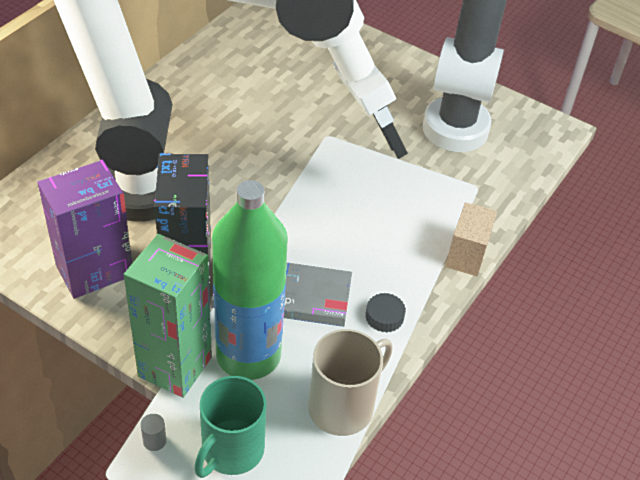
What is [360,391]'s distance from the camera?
116.0cm

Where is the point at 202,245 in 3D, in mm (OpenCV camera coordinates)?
(-157, 7, 1304)

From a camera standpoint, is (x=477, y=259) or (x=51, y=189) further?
(x=477, y=259)

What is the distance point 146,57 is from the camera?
1.667m

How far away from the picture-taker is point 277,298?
1177 mm

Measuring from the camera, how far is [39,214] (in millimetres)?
1449

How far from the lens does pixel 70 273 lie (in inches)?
51.53

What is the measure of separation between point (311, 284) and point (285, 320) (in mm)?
63

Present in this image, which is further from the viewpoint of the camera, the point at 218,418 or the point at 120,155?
the point at 120,155

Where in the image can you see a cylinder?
(153, 432)

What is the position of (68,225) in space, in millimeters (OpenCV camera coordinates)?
(-320, -18, 1245)

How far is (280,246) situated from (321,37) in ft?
0.929

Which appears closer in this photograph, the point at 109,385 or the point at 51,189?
the point at 51,189

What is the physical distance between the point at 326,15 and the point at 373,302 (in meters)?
0.399

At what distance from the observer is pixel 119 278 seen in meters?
1.370

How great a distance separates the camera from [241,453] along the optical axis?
115.1cm

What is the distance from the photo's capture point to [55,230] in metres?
1.270

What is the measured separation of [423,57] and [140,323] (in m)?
0.827
